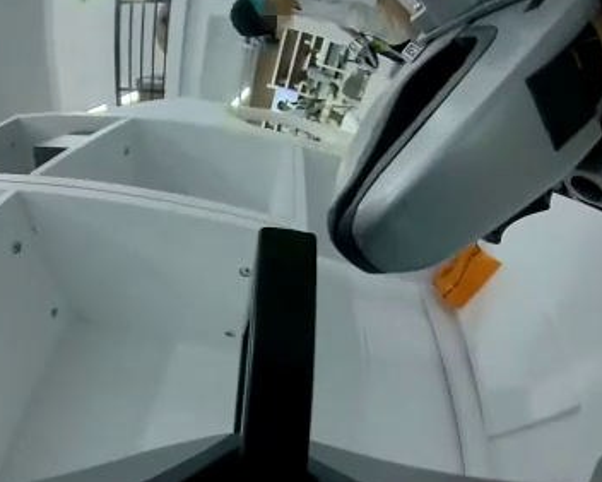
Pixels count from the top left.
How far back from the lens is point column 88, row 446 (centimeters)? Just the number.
18.6
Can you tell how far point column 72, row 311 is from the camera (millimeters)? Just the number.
308
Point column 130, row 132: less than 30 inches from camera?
Yes
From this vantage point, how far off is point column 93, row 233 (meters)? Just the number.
0.238
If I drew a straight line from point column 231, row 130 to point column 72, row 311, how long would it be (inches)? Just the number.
16.5
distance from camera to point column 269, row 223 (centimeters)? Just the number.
26.2
